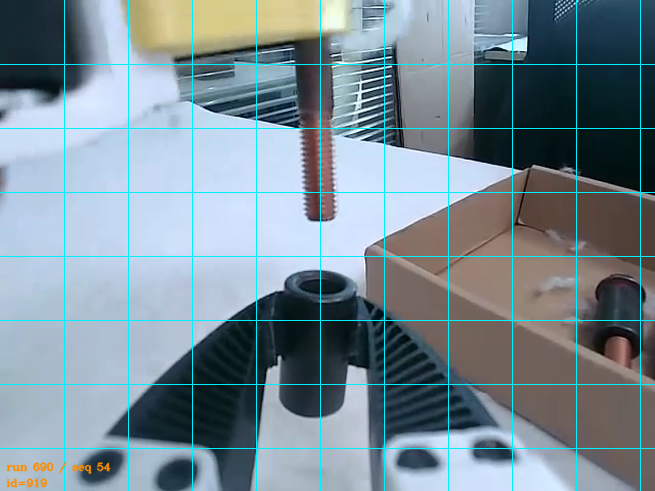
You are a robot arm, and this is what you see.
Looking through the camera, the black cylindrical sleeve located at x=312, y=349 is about 11.9 centimeters away.
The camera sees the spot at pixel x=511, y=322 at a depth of 16.6 centimeters.
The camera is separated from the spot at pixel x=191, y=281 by 27.8 centimeters.
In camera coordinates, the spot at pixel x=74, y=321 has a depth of 24.5 centimeters.
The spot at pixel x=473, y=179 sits 42.2 centimeters from the camera.
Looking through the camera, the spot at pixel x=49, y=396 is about 19.9 centimeters away.
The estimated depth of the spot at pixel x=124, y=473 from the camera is 6.9 centimeters.
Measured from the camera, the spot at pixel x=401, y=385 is 9.4 centimeters away.
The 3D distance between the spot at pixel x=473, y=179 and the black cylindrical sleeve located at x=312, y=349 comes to 34.3 centimeters.
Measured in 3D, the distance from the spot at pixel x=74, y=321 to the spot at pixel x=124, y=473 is 20.5 centimeters.
